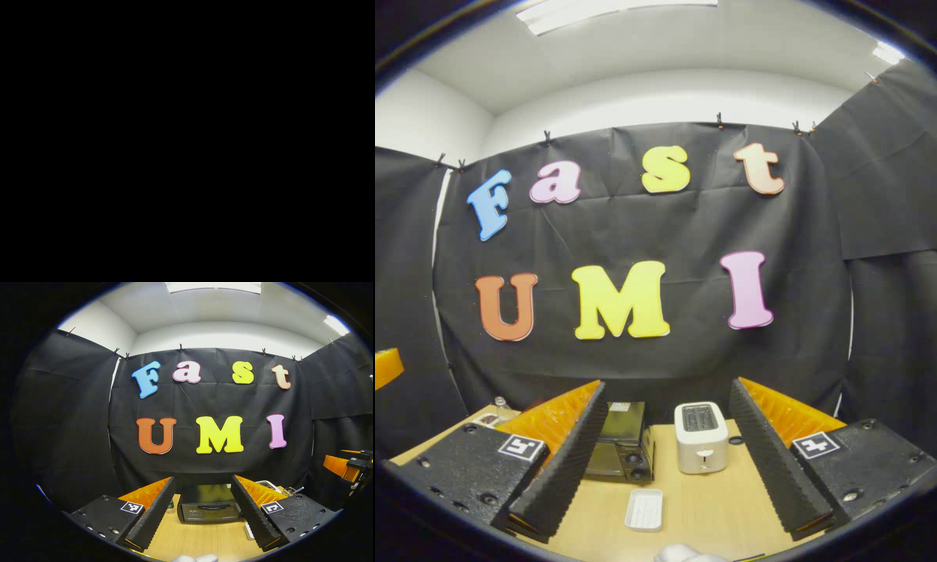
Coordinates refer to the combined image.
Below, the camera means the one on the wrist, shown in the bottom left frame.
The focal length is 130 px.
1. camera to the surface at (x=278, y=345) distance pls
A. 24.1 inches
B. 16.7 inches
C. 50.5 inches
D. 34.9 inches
D. 34.9 inches
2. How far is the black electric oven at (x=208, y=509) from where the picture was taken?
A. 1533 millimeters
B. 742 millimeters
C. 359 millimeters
C. 359 millimeters
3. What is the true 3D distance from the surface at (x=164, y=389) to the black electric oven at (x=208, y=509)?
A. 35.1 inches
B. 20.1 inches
A. 35.1 inches
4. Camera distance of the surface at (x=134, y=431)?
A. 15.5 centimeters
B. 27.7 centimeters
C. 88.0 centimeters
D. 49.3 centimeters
C. 88.0 centimeters
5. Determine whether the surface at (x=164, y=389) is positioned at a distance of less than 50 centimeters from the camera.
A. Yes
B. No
B. No
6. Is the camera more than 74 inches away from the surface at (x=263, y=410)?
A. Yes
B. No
B. No
